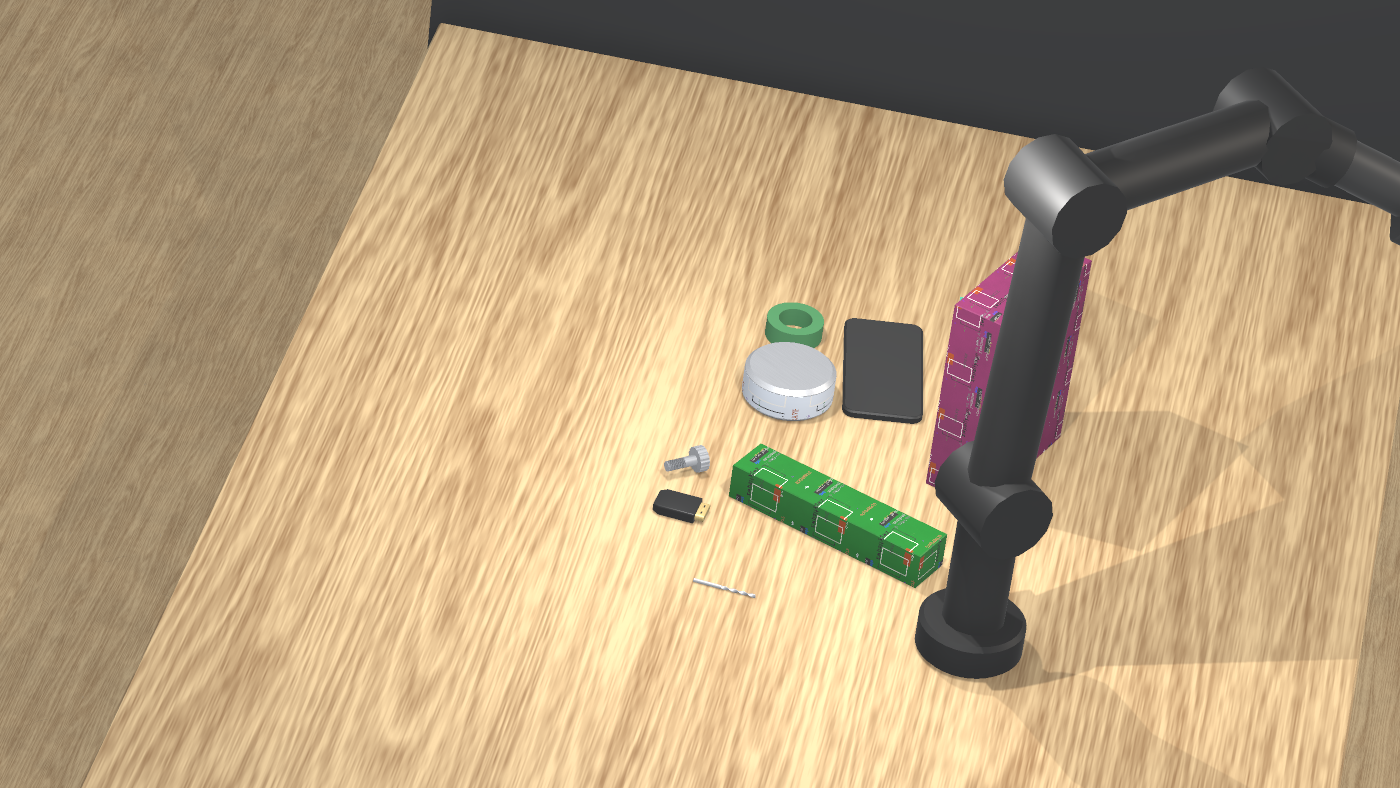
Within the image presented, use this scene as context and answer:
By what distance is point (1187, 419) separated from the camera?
492.0cm

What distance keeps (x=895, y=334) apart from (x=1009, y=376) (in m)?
0.56

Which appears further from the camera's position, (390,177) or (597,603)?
(390,177)

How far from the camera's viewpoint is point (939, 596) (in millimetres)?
4598

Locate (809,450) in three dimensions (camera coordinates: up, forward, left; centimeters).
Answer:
(-5.2, 481.5, -10.0)

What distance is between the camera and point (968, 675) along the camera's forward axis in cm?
455.7

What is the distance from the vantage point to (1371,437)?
4.93 meters

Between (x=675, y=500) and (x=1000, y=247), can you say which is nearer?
(x=675, y=500)

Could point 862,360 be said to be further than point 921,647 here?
Yes

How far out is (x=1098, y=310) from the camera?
505.3cm

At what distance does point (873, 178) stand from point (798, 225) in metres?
0.12

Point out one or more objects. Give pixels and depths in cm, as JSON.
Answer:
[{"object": "can", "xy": [789, 381], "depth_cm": 484.0}]

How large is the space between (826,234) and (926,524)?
51.5 cm

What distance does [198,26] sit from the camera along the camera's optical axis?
6.71 m

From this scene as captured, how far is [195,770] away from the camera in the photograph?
435.3 cm

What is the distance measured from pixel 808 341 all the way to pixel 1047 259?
2.064 ft

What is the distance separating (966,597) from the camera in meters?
4.54

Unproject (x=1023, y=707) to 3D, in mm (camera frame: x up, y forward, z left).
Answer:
(-270, 4540, -279)
